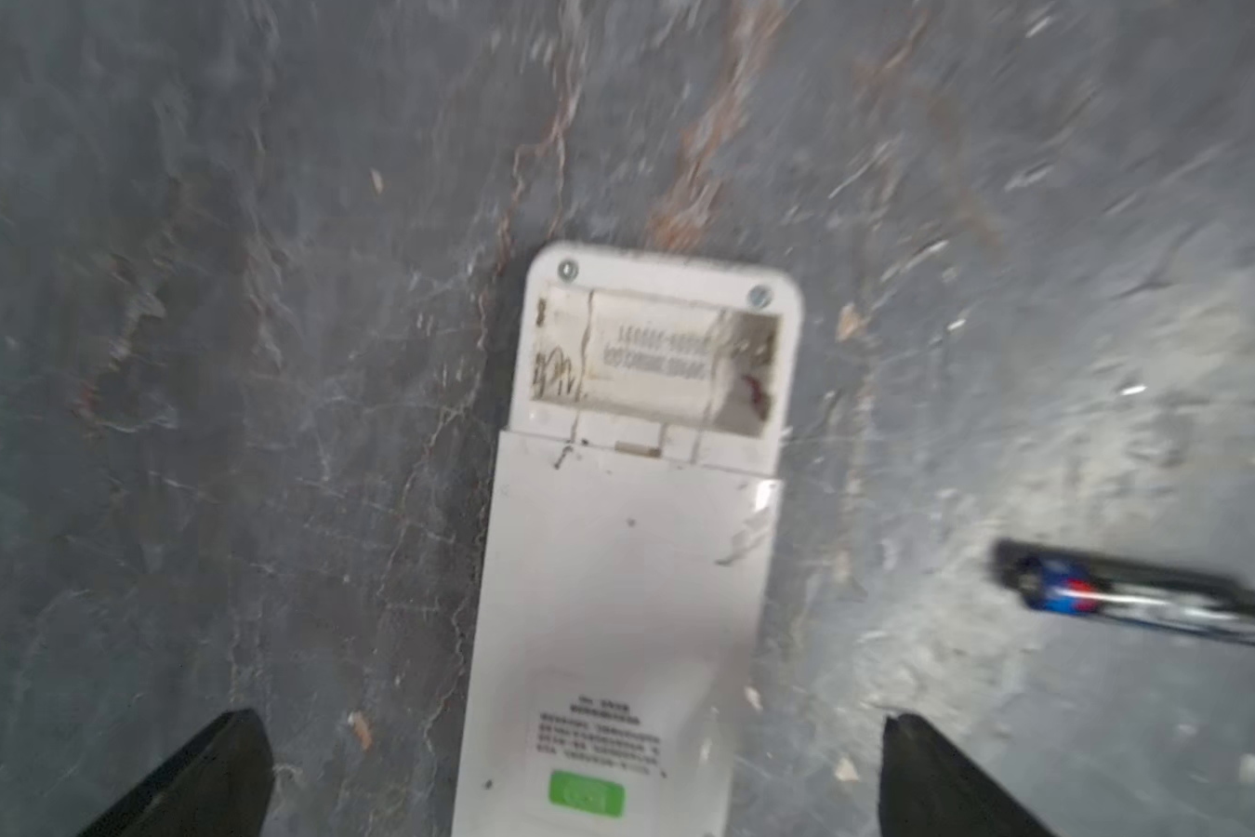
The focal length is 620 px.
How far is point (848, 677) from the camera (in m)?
0.133
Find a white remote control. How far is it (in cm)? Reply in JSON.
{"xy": [618, 632], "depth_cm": 12.4}
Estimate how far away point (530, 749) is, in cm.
12.9
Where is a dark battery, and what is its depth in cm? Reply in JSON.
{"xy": [1151, 595], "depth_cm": 11.9}
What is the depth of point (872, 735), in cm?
13.4
